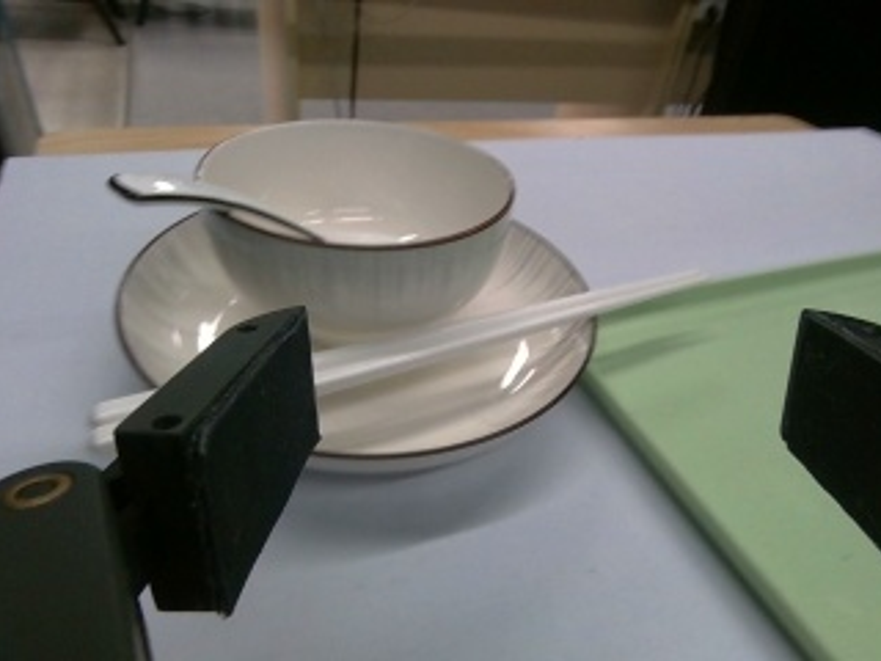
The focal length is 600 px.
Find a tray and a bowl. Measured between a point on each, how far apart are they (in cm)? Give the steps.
Tray: at (689, 364), depth ≈ 28.0 cm
Bowl: at (403, 194), depth ≈ 26.9 cm
Gap across the image ≈ 15.3 cm
Depth gap = 28.0 - 26.9 = 1.1 cm
Distance = sqrt(gap across the image^2 + depth gap^2) = sqrt(15.3^2 + 1.1^2) = 15.3 cm
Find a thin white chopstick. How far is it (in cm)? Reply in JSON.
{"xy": [351, 364], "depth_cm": 20.2}
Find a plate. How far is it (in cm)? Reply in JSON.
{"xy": [422, 420], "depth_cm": 22.4}
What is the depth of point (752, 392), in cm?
27.1
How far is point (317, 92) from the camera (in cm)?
142.0
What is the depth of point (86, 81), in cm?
210.9
